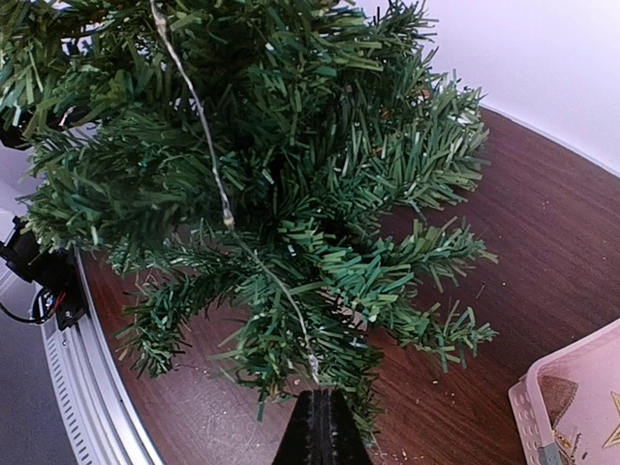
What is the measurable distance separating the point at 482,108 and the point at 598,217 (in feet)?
0.916

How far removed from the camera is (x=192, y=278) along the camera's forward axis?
166mm

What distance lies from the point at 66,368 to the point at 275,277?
1.478 ft

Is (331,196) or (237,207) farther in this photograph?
(331,196)

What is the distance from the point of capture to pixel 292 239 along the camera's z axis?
0.163 m

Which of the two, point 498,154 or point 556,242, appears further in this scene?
point 498,154

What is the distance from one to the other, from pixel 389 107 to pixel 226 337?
30.5 centimetres

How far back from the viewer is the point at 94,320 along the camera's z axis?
407mm

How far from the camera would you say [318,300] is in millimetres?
146

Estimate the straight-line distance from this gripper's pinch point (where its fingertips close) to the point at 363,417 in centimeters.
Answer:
4.2

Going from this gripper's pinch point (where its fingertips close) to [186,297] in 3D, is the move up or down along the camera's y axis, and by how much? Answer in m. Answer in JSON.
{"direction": "up", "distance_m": 0.020}

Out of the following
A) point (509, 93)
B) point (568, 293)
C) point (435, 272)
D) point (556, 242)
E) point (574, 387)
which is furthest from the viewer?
point (509, 93)

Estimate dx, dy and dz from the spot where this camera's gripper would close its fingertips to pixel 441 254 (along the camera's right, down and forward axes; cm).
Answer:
(5.8, -4.3, 5.5)

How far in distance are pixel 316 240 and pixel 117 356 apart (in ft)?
1.238

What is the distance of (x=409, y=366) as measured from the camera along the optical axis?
29.6 cm

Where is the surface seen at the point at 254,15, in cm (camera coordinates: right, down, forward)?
(-1.7, -6.0, 7.7)

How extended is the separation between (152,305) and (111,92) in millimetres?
105

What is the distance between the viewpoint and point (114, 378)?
1.125ft

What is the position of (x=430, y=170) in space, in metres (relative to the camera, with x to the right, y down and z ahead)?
(0.056, -0.029, 0.150)

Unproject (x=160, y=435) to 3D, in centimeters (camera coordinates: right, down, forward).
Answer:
(-17.4, 23.1, 29.2)

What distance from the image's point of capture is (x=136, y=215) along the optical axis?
4.22 inches

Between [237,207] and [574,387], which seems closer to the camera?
[237,207]

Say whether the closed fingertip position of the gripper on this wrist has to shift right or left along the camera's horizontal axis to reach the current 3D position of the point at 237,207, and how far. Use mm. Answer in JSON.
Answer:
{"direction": "left", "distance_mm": 39}

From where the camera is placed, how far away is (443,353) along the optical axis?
127 millimetres

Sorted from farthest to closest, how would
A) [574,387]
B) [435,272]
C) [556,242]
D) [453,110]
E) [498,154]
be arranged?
[498,154] > [556,242] > [574,387] > [435,272] > [453,110]

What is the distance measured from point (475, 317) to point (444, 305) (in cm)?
3.7

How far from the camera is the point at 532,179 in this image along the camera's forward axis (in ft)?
1.293
